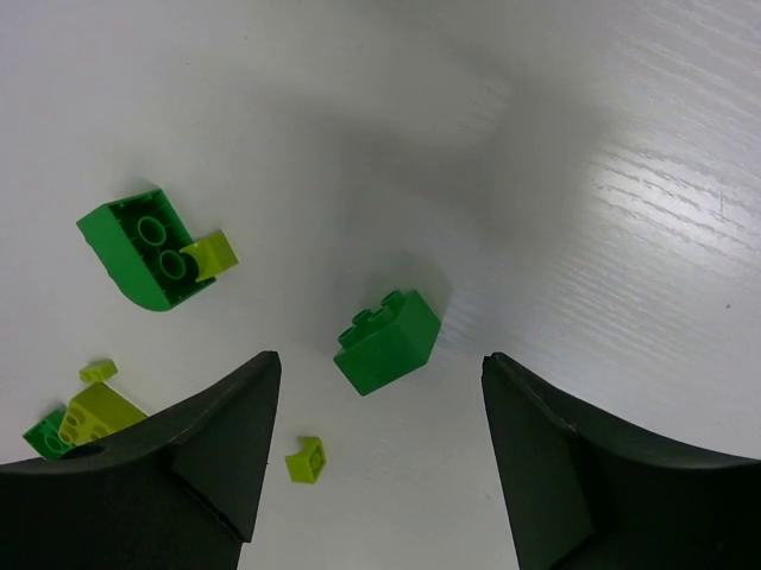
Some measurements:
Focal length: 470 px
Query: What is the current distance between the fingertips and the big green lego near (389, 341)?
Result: 0.018 metres
